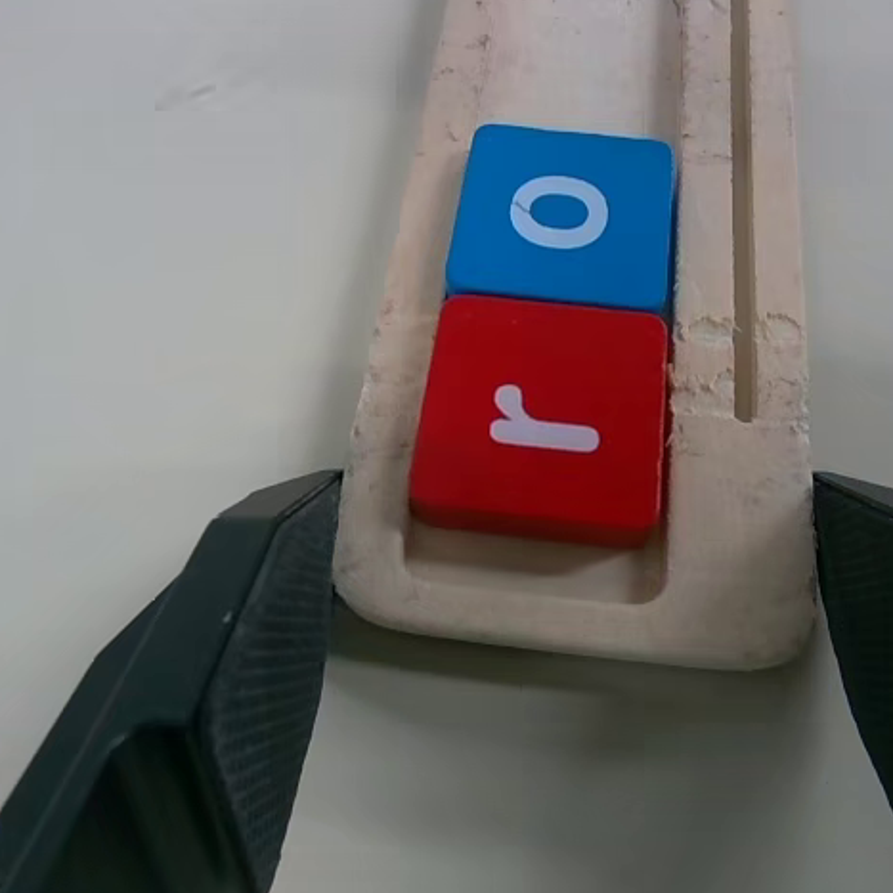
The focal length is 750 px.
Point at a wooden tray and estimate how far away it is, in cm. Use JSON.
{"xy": [685, 65], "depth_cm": 12.8}
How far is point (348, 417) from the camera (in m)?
0.117
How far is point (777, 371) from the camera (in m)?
0.105
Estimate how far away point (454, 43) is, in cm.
13.3
